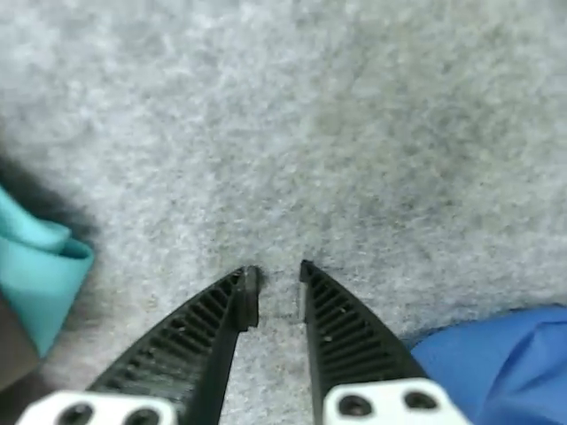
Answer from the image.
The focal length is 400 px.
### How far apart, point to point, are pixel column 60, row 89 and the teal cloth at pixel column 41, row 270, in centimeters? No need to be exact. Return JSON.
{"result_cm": 4}

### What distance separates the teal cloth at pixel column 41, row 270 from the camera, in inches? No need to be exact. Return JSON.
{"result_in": 3}

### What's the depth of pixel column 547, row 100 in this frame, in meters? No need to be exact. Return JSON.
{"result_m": 0.08}

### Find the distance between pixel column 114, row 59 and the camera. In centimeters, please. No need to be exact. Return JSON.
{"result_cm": 7}

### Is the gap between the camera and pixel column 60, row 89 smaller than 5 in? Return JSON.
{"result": true}

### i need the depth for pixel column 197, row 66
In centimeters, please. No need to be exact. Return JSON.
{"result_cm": 8}

